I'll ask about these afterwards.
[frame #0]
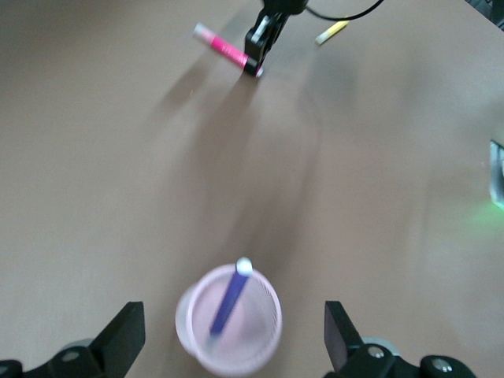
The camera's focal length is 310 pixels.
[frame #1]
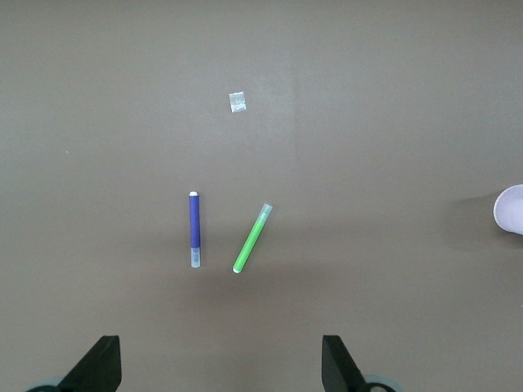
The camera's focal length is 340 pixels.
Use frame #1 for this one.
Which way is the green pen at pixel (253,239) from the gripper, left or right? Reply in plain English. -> Right for the green pen at pixel (253,239).
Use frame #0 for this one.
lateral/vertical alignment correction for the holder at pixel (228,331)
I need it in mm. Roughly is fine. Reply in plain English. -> It needs 18 mm to the left and 101 mm down.
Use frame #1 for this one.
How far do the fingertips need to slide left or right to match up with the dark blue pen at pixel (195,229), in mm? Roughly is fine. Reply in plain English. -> Around 73 mm to the left.
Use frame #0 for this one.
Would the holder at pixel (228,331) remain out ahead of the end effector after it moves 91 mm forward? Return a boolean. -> True
